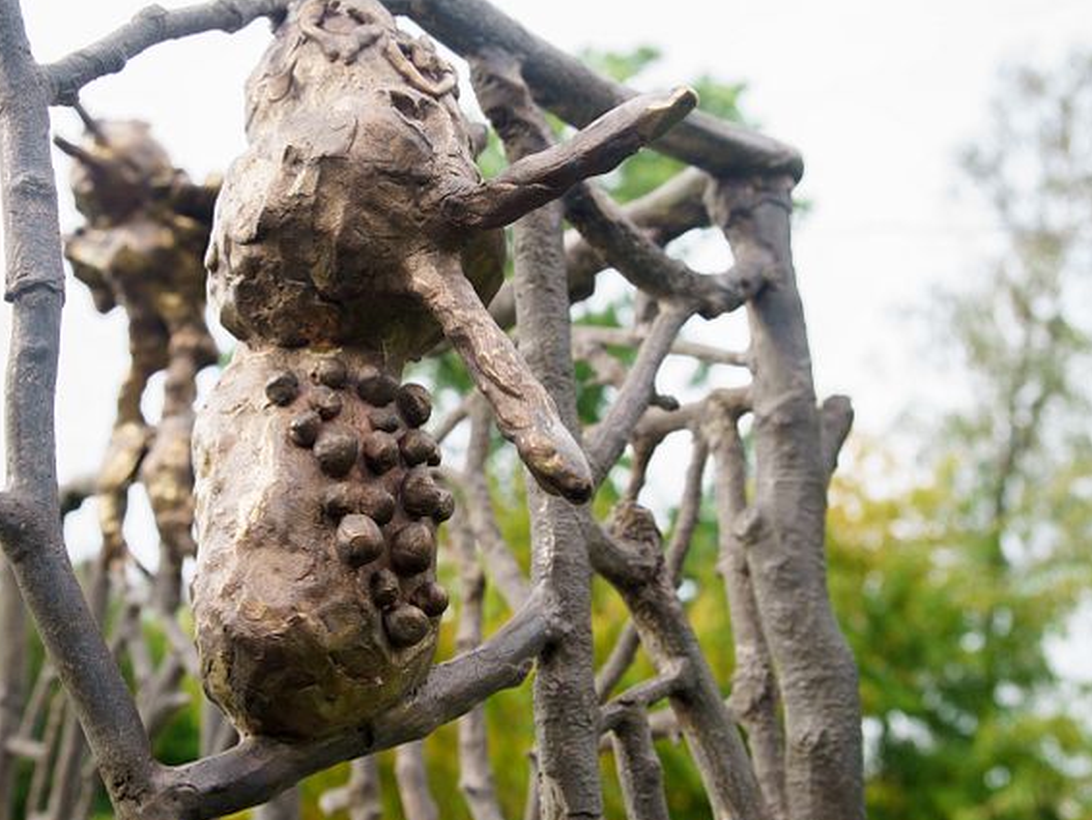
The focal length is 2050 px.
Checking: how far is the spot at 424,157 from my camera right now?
90.3 centimeters

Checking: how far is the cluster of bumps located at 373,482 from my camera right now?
86.3 centimeters

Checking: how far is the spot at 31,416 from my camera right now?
80.6 centimeters

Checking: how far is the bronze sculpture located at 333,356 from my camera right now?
90.0 centimeters

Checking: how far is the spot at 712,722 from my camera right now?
114.2 centimeters

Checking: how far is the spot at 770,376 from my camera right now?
132.8 centimeters

